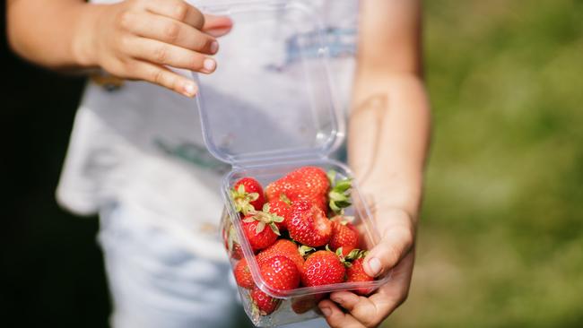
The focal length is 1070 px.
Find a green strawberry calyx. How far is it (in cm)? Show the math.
Location: (265, 220)
Opposite edges: (243, 219), (282, 221)
Size in the image = √((282 − 243)² + (221 − 219)²) = 39 px
Actual size ≈ 2.4 cm
Depth = focal length × actual size ÷ size in the image = 1070 × 2.4 ÷ 39 = 65.8 cm
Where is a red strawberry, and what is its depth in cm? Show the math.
Location: (302, 186)
Opposite edges: (265, 188), (329, 185)
Size in the image = √((329 − 265)² + (188 − 185)²) = 64 px
Actual size ≈ 4.1 cm
Depth = focal length × actual size ÷ size in the image = 1070 × 4.1 ÷ 64 = 68.5 cm
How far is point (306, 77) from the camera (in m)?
0.786
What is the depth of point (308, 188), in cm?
68.2
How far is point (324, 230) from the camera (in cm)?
65.5
